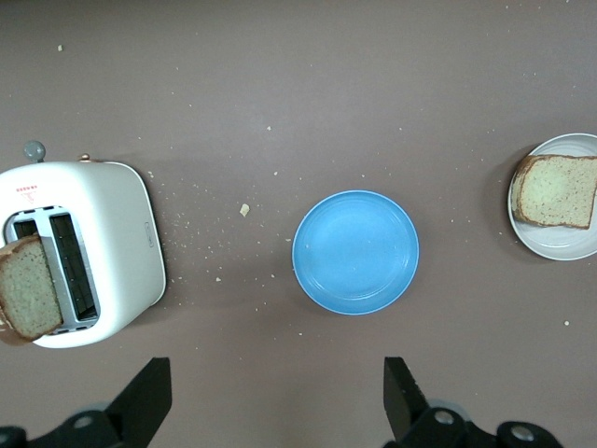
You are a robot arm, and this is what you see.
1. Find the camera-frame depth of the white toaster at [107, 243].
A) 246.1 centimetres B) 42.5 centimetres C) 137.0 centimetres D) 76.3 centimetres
B) 42.5 centimetres
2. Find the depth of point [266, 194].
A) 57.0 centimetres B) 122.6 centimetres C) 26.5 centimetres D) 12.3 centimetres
A) 57.0 centimetres
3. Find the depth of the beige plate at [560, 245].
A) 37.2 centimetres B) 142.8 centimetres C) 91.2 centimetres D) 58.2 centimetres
D) 58.2 centimetres
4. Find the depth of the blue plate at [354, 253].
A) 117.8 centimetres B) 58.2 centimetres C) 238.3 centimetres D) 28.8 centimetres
B) 58.2 centimetres
